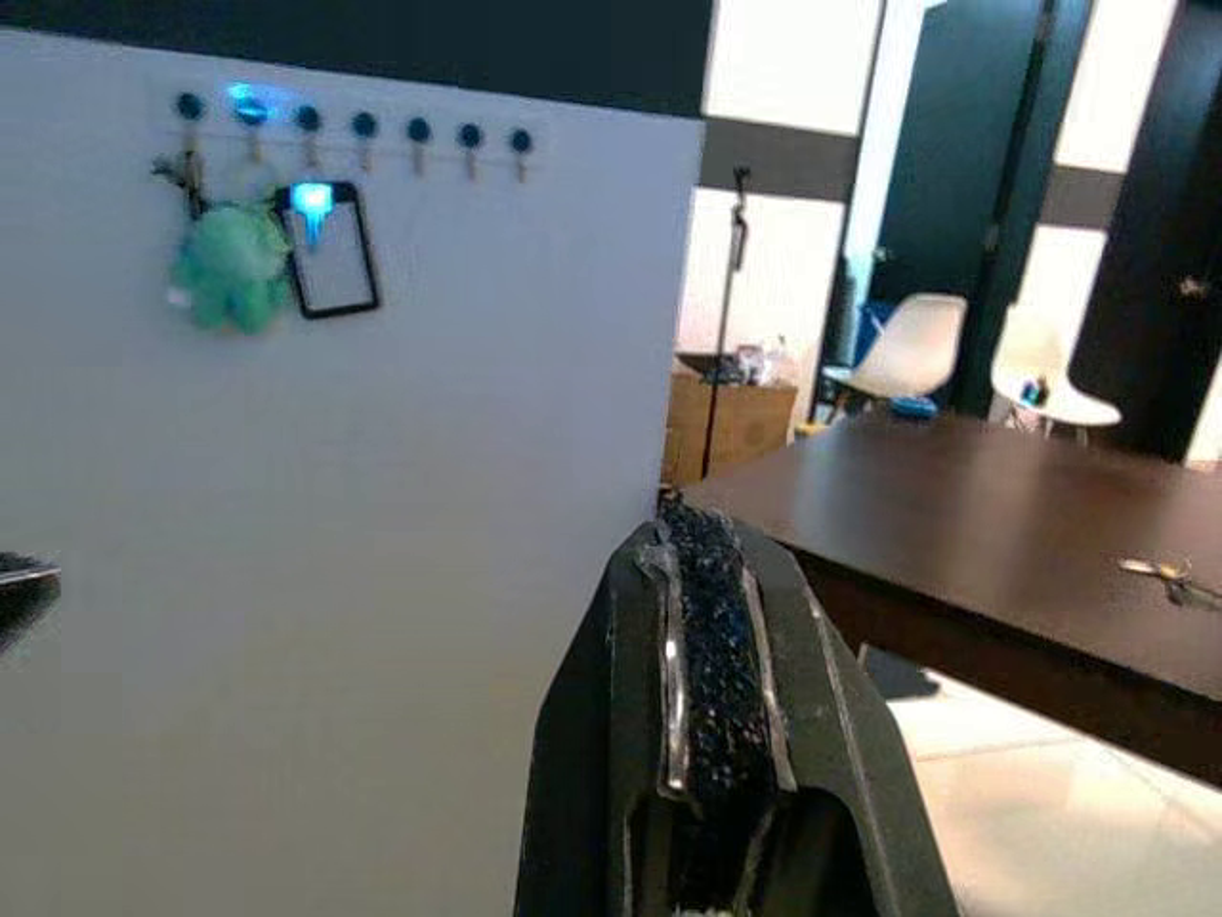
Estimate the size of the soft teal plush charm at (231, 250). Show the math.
Physical span ≈ 8.2 cm
Opposite edges: (231, 205), (231, 323)
Span in the image = 323 - 205 = 118 px
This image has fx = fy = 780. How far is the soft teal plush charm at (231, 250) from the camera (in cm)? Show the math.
Distance = focal length * physical span / span in the image = 780 * 8.2 / 118 = 54.2 cm
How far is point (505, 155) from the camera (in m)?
0.587
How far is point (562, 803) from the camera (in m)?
0.071
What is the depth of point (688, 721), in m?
0.069
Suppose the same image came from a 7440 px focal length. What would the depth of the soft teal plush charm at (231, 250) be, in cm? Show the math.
Distance = focal length * physical span / span in the image = 7440 * 8.2 / 118 = 517.0 cm
